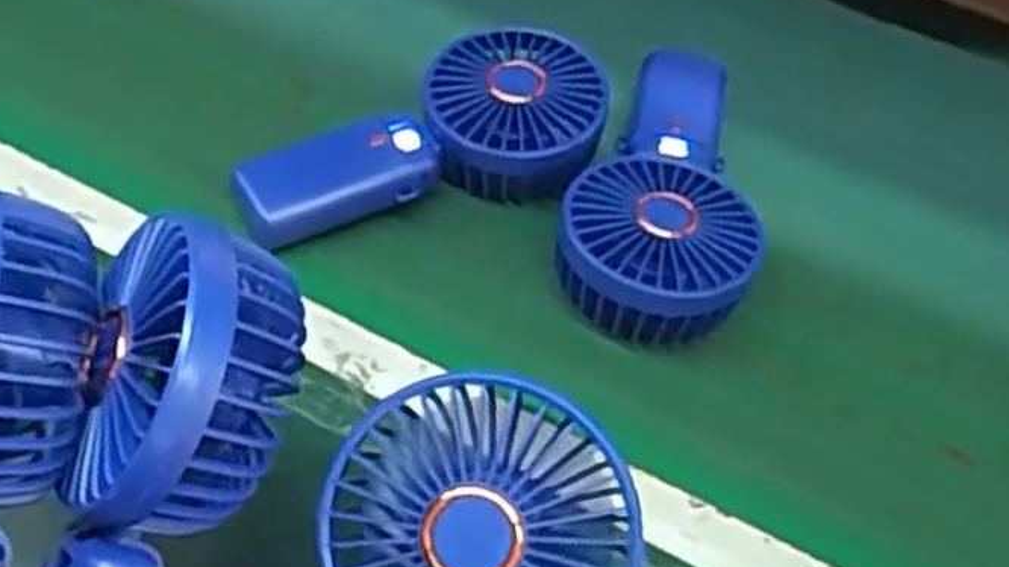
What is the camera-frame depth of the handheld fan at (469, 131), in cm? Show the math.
Opposite edges: (233, 172), (609, 98)
Physical span across the line of sight ≈ 18.3 cm
Apparent span = sqrt((609 - 233)^2 + (172 - 98)^2) = 383 px
Focal length ≈ 1110 px
Distance = focal length * physical span / apparent span = 1110 * 18.3 / 383 = 53.0 cm
